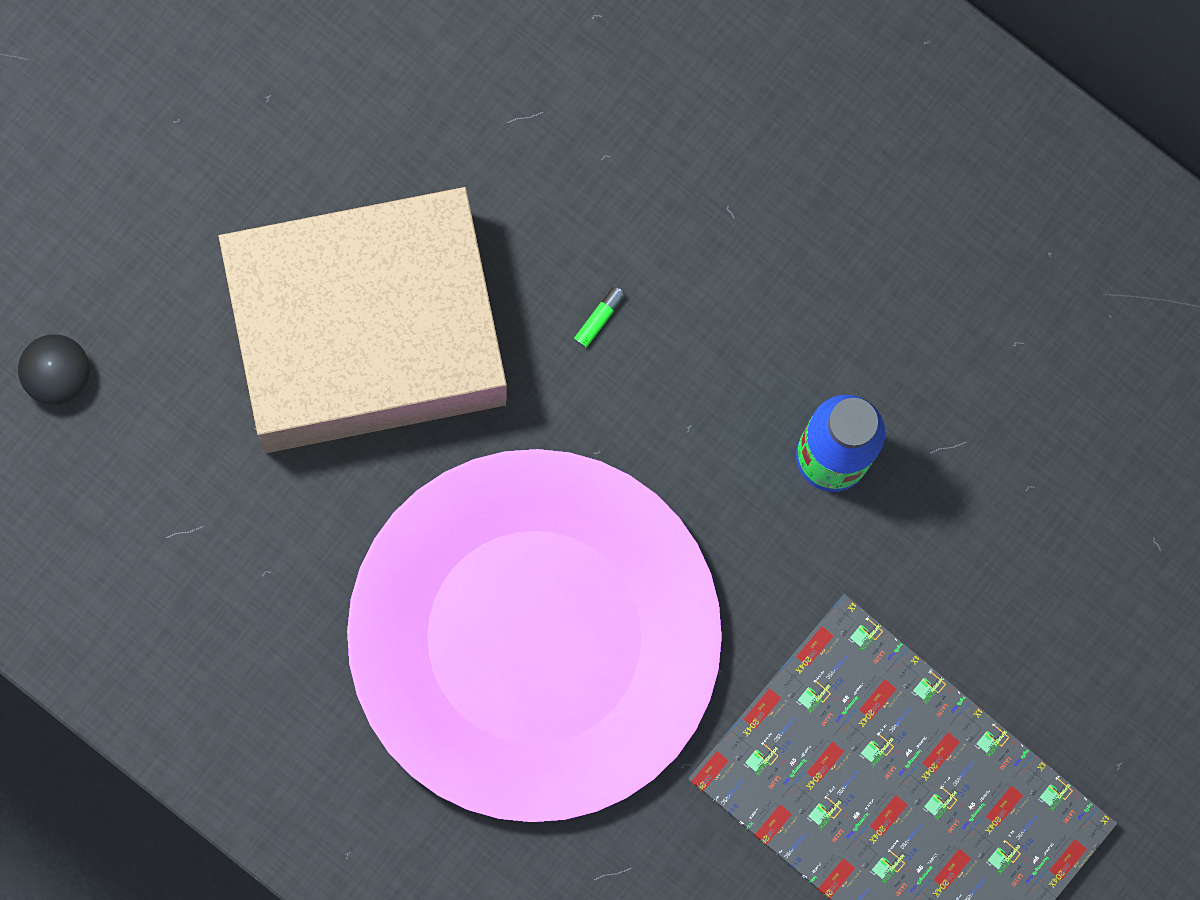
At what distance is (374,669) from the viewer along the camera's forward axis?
2321mm

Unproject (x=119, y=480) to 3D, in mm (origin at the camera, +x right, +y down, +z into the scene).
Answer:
(-315, 20, 2352)

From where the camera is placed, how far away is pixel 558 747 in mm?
2328

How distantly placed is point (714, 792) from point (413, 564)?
24.5 centimetres

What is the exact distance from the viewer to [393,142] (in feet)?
7.85

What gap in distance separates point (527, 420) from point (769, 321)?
174mm

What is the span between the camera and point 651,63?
2406 mm

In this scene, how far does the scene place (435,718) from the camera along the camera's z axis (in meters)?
2.33

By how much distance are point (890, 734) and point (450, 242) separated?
42.7 centimetres

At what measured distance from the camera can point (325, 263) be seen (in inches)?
90.48

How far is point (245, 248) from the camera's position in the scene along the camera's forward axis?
229.8 cm

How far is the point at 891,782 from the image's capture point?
2.33m

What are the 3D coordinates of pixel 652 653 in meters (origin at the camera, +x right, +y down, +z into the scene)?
(0.034, 0.133, 2.338)

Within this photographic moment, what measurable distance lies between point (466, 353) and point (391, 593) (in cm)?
16.8
